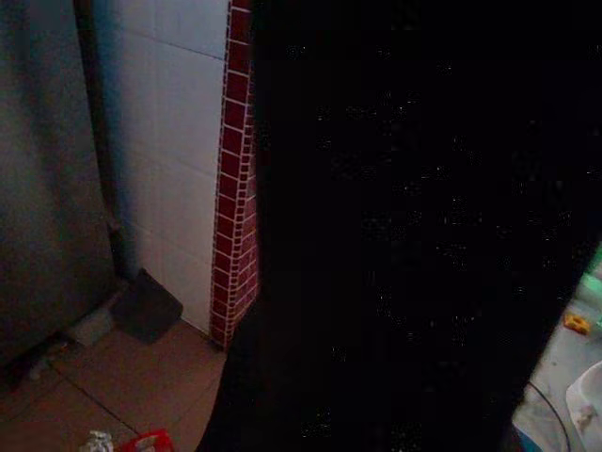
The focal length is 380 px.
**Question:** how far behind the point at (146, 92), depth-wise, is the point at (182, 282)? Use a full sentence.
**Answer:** From the camera, the point at (182, 282) is more distant than the point at (146, 92) by 21.4 cm.

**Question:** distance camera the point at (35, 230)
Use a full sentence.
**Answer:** Looking through the camera, the point at (35, 230) is about 76.5 cm away.

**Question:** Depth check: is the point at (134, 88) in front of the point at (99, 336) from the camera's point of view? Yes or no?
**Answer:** Yes

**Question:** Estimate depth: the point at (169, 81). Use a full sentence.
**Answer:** The point at (169, 81) sits 74.3 cm from the camera.

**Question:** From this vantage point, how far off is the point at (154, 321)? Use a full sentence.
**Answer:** The depth of the point at (154, 321) is 102.8 cm.

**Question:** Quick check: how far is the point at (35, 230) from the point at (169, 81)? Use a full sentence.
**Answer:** The segment joining the point at (35, 230) and the point at (169, 81) has a length of 40.3 cm.

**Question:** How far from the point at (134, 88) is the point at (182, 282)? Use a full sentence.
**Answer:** A straight line from the point at (182, 282) to the point at (134, 88) would be 48.8 cm long.

